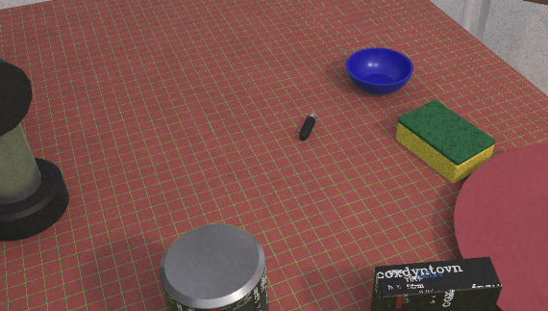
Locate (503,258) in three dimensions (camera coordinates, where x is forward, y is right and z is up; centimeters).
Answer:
(54.6, 21.1, -9.5)

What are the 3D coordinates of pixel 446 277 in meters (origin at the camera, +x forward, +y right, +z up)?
(0.453, 0.131, -0.093)

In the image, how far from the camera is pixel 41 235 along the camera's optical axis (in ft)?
1.981

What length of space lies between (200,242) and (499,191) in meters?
0.325

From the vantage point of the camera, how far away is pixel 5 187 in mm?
574

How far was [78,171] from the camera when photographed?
0.669 m

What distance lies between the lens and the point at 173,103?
2.473 feet

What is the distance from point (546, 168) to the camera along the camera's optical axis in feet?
2.048

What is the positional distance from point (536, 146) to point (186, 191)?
37.9cm

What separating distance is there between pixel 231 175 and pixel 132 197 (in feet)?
0.341

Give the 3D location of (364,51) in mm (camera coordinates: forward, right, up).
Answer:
(774, 118, 135)

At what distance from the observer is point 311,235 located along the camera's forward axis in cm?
58.8

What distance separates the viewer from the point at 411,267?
0.462 meters

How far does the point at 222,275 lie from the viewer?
0.422 m

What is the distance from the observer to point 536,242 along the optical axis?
563 mm
